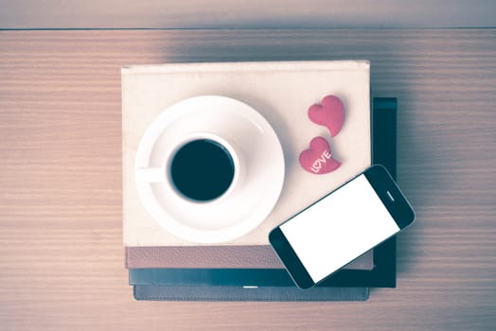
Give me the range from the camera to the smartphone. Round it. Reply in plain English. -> 23 inches.
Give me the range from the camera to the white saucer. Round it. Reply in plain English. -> 22 inches.
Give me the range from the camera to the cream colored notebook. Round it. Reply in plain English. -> 23 inches.
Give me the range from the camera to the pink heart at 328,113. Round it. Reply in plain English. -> 22 inches.
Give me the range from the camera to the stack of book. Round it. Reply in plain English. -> 23 inches.
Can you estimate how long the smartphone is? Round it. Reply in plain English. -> I'd say 5 inches.
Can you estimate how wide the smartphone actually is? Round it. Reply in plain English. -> About 2 inches.
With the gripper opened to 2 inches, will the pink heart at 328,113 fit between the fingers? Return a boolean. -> true
